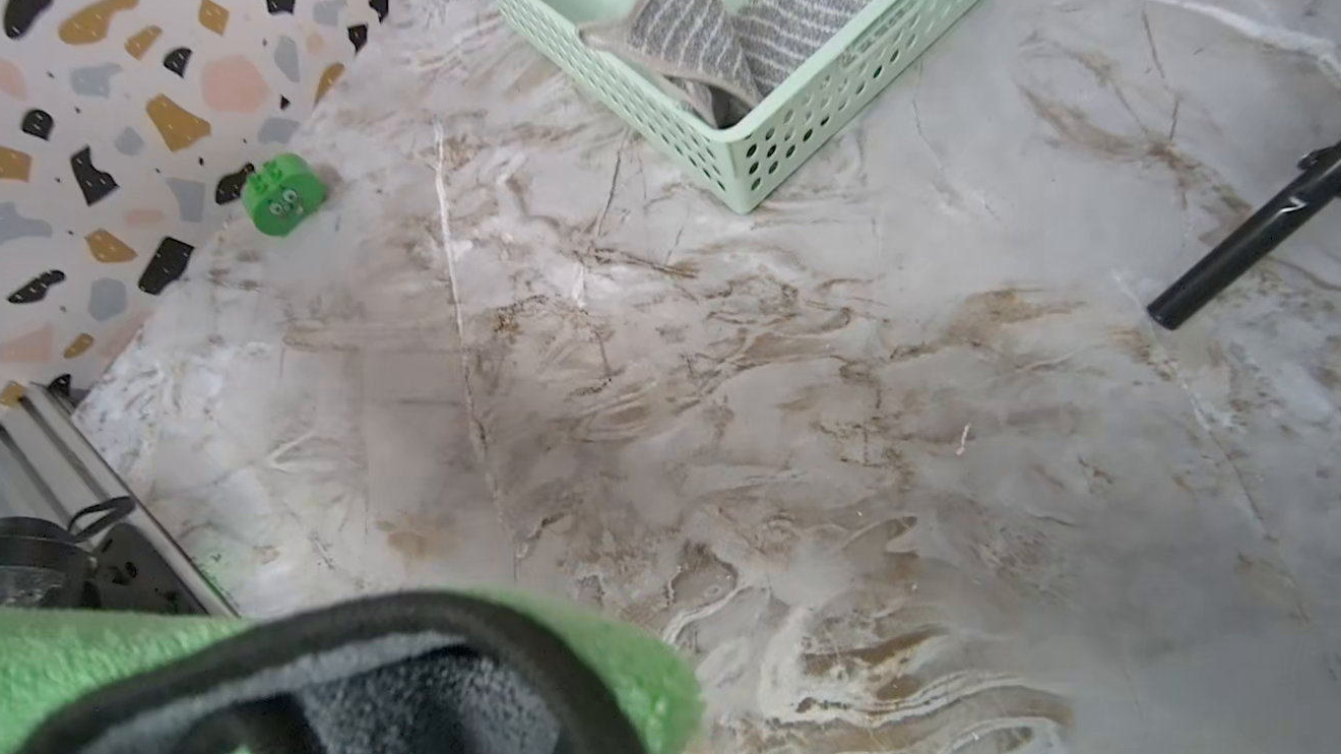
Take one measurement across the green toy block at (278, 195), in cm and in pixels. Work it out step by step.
Actual span ≈ 6.1 cm
Edge pixels: (251, 219), (310, 169)
Span in the image = √((310 − 251)² + (219 − 169)²) = 77 px
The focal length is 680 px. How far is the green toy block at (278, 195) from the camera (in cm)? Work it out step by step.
Distance from the camera = focal length × actual span ÷ span in the image = 680 × 6.1 ÷ 77 = 53.9 cm
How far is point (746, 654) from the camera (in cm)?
34.2
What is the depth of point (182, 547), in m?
0.48
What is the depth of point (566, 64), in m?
0.53
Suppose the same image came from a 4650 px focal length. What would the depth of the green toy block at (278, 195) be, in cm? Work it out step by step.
Distance from the camera = focal length × actual span ÷ span in the image = 4650 × 6.1 ÷ 77 = 368.4 cm
